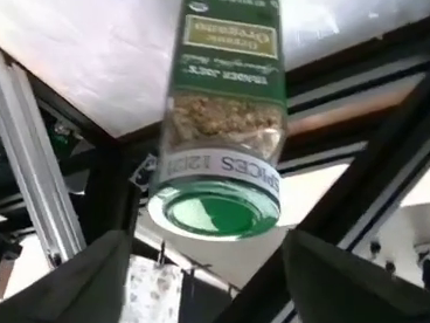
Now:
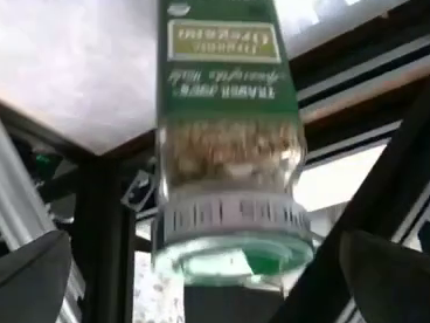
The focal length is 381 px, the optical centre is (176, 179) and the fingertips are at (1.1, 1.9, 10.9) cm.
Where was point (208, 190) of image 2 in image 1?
[199, 147]
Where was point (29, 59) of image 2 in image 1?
[67, 40]
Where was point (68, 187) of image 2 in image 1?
[83, 164]
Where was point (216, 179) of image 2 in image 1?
[208, 141]
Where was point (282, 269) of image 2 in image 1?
[253, 229]
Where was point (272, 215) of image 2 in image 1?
[251, 171]
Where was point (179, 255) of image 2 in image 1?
[170, 198]
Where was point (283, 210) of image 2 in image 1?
[260, 169]
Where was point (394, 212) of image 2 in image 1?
[347, 216]
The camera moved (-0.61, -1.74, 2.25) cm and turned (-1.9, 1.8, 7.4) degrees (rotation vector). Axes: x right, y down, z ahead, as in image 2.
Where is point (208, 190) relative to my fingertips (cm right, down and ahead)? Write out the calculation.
Match in image 1: (199, 147)
Lens distortion: small
Without the rotation = (199, 147) rotated by (1.9, -1.8, -7.4) degrees = (182, 132)
Shift in y = 132 − 190 = -58 px
Pixels from centre = 132 − 179 = -47 px
Depth = (focal length × move down − pixels from centre × move ahead) ÷ shift = (381 × (-1.74) − (-47) × 2.25) ÷ (-58) = (-662.94 − (-105.75)) ÷ (-58) = -557.19 ÷ (-58) = 9.6 cm
Right of the camera = (x − centre x) × depth ÷ focal length = (208 − 176) × 9.6 ÷ 381 = 0.8 cm
Down from the camera = (y − centre y) × depth ÷ focal length = (190 − 179) × 9.6 ÷ 381 = 0.3 cm
Offset = (right, down, depth) − fingertips = (0.8, 0.3, 9.6) − (1.1, 1.9, 10.9) = (-0.3, -1.6, -1.3) cm
Would closing now pinch that exact spot? no
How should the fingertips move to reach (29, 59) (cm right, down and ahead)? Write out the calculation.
Match in image 1: (67, 40)
Lens distortion: small
Without the rotation = (67, 40) rotated by (1.9, -1.8, -7.4) degrees = (34, 40)
Shift in y = 40 − 59 = -19 px
Pixels from centre = 40 − 179 = -139 px
Depth = (focal length × move down − pixels from centre × move ahead) ÷ shift = (381 × (-1.74) − (-139) × 2.25) ÷ (-19) = (-662.94 − (-312.75)) ÷ (-19) = -350.19 ÷ (-19) = 18.4 cm
Right of the camera = (x − centre x) × depth ÷ focal length = (29 − 176) × 18.4 ÷ 381 = -7.1 cm
Down from the camera = (y − centre y) × depth ÷ focal length = (59 − 179) × 18.4 ÷ 381 = -5.8 cm
Offset = (right, down, depth) − fingertips = (-7.1, -5.8, 18.4) − (1.1, 1.9, 10.9) = (-8.2, -7.7, 7.5) cm
Would closing now pinch that exact spot? no
